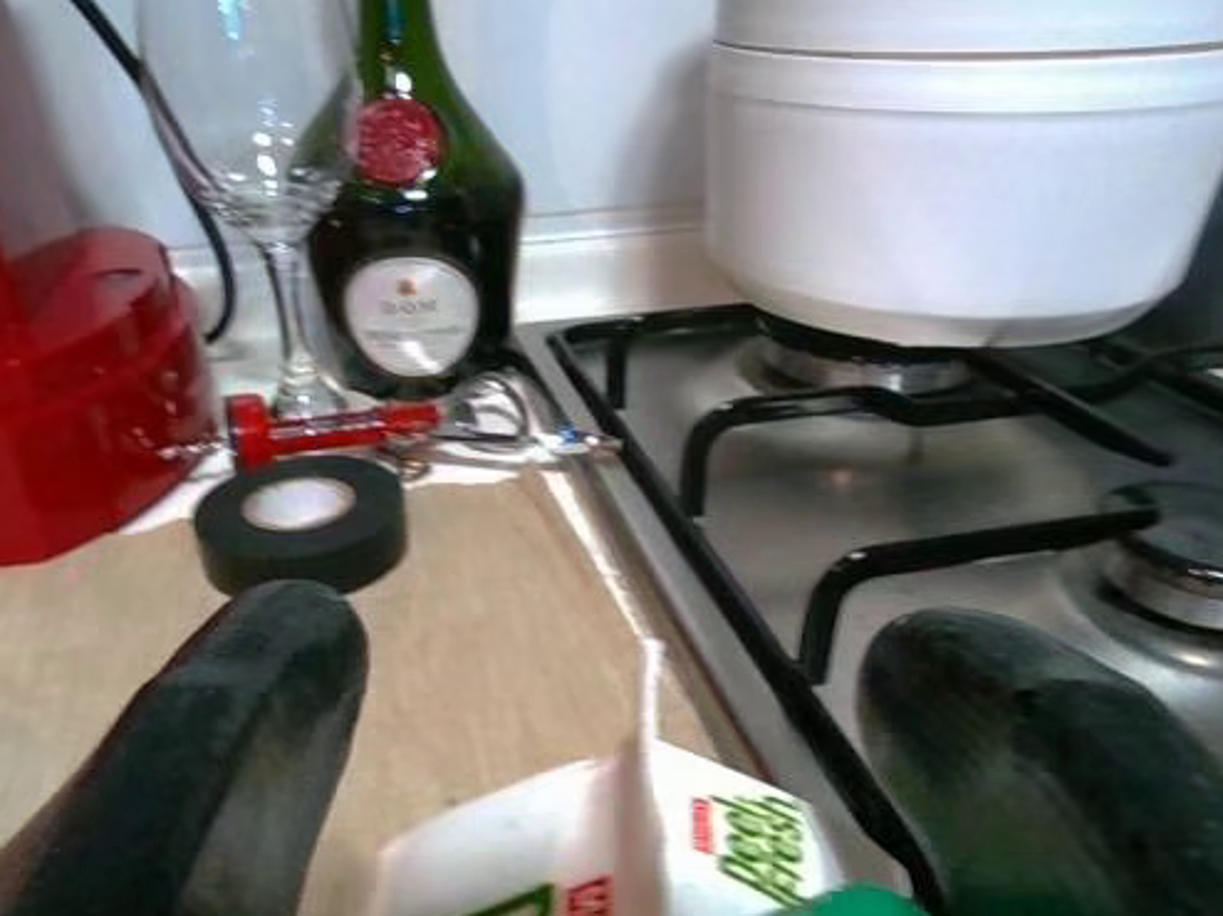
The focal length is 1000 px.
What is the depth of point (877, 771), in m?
0.10
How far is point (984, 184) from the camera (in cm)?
31.2
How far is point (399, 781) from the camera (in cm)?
23.6
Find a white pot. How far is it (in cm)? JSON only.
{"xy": [1011, 201], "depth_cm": 31.3}
